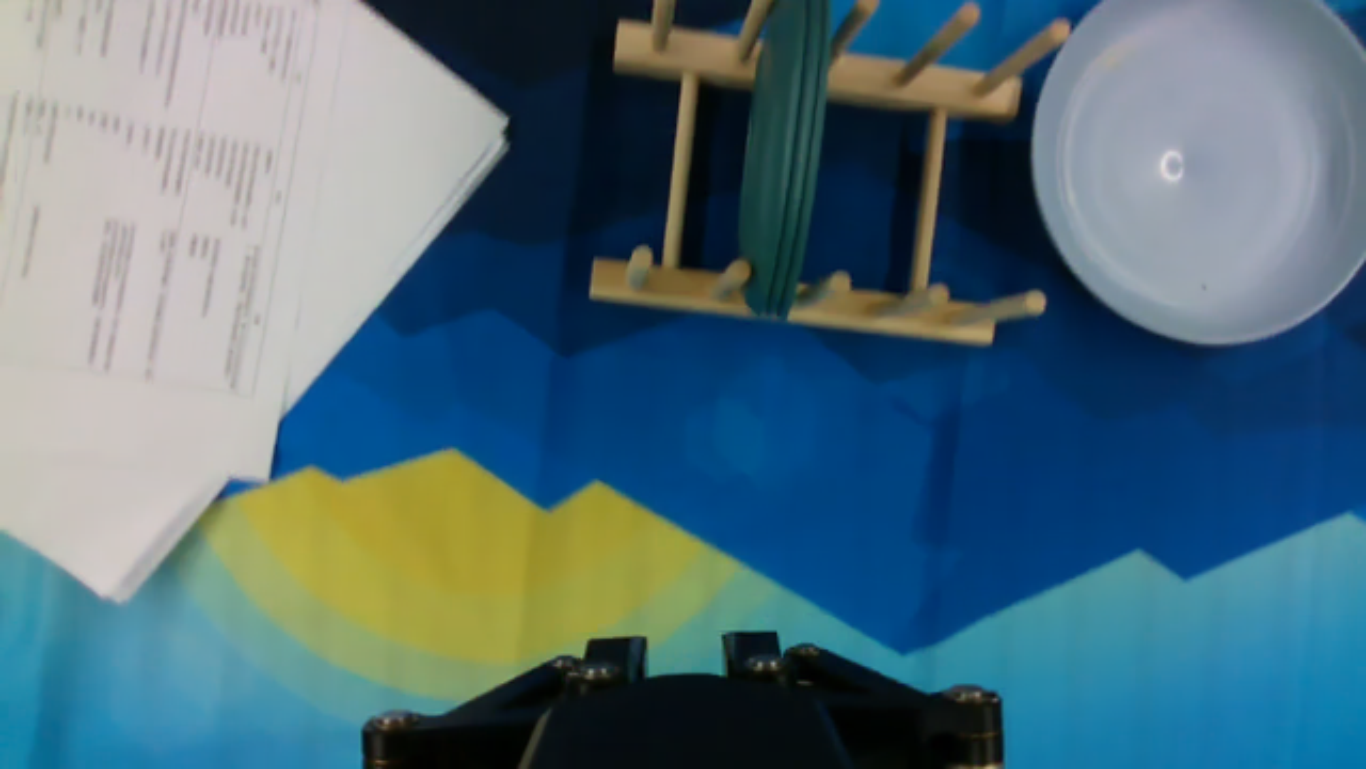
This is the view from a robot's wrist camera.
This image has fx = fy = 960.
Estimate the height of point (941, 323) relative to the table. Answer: It's 1.9 cm up.
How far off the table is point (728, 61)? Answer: It's 1.9 cm up.
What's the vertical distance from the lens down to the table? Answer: It's 49.9 cm up.
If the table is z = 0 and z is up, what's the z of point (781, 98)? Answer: Its height is 13.5 cm.
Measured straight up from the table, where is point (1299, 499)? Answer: Its height is 0.0 cm.
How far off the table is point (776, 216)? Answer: Its height is 12.9 cm.
